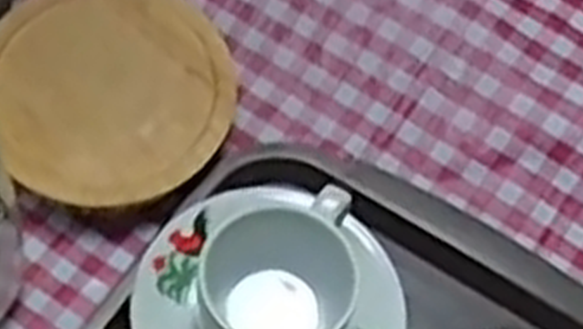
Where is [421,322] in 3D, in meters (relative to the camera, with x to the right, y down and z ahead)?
(0.072, 0.089, 0.670)

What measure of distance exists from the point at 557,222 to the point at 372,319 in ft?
0.422

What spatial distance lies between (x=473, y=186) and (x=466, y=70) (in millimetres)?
69

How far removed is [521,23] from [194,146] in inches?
8.35

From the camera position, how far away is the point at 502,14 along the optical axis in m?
0.728

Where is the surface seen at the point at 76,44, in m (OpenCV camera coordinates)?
(-0.127, -0.072, 0.697)

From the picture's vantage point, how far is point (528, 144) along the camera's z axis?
70.7cm

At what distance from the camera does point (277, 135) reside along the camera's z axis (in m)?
0.720

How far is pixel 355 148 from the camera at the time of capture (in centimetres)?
71.6

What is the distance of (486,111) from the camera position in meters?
0.712

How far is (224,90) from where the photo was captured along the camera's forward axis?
0.694 meters

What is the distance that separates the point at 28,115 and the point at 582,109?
320mm

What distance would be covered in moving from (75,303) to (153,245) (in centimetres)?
5.5

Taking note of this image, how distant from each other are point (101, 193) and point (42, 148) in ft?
0.145

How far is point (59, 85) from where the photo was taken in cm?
68.2

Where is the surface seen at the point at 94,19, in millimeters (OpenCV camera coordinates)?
(-118, -87, 706)

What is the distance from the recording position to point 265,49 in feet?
2.415

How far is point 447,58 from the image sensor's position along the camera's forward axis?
2.363ft
